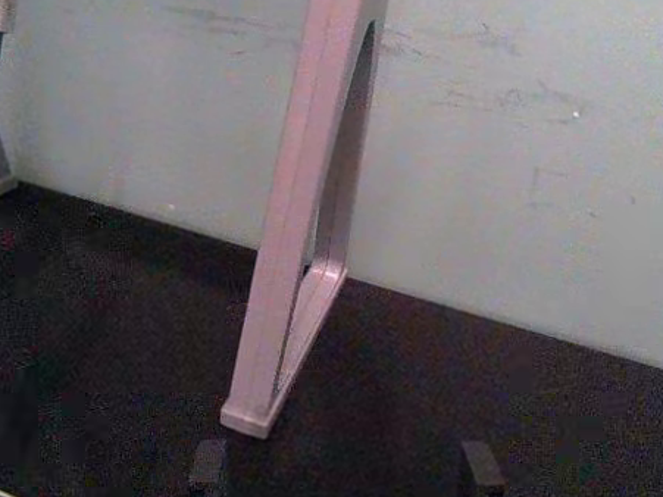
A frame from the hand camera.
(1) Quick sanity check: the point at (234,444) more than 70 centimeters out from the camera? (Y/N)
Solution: N
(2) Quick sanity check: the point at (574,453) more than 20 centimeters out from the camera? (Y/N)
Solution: Y
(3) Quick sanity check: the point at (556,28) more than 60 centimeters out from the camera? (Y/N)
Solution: N
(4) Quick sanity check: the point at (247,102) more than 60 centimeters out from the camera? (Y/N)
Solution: N
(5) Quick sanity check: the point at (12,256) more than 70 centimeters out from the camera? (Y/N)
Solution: N
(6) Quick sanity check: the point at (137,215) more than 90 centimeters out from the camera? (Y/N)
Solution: N
